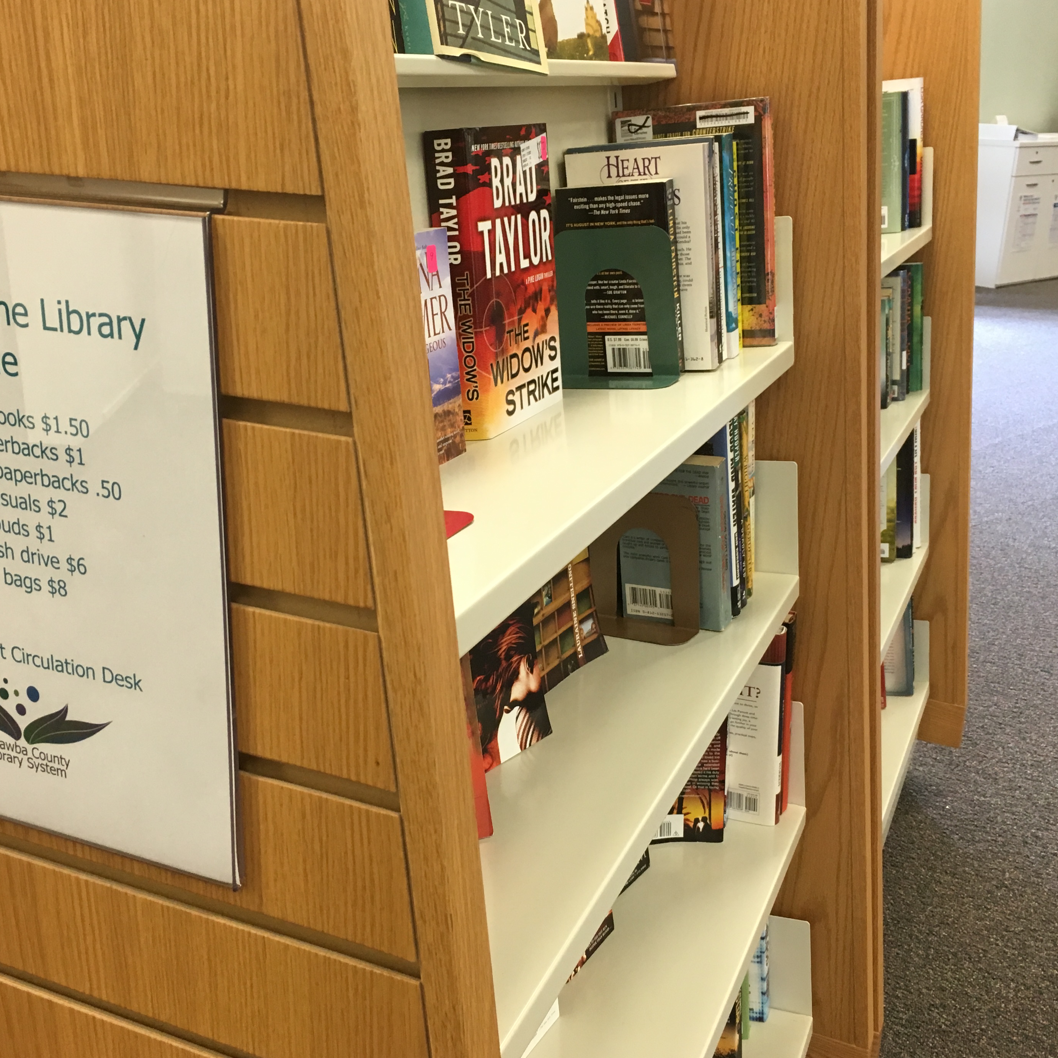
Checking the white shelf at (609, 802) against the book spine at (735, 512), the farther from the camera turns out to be the book spine.
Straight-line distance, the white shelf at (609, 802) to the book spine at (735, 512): 0.43 meters.
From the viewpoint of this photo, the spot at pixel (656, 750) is 1.47 meters away.
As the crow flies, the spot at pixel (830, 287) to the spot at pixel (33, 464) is 0.94 meters.
